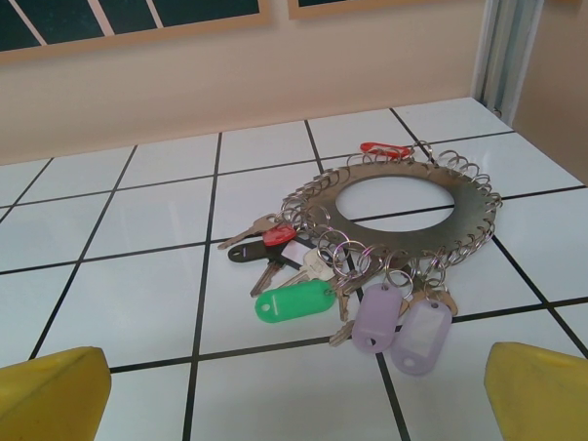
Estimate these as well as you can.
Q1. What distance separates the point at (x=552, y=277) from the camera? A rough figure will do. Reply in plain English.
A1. Somewhere near 23 cm.

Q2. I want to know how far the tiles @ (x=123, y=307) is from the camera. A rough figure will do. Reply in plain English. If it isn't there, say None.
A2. 25 cm, roughly.

